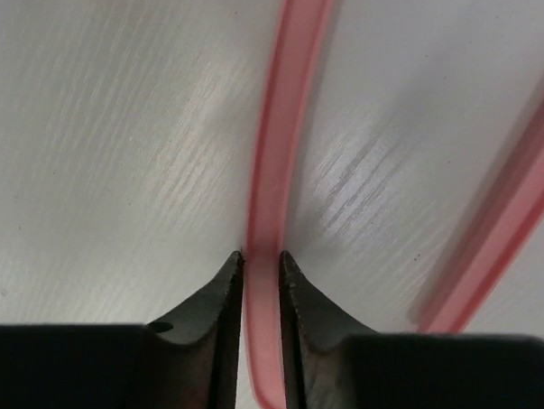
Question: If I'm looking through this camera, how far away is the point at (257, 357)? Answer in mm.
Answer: 168 mm

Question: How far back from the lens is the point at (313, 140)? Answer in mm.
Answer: 130 mm

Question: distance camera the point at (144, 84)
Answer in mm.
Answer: 123 mm

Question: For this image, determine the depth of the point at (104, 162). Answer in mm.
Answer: 134 mm

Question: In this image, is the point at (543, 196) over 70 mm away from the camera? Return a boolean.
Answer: true

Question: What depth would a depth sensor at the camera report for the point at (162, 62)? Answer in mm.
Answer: 121 mm

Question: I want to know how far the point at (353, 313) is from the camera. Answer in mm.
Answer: 160 mm

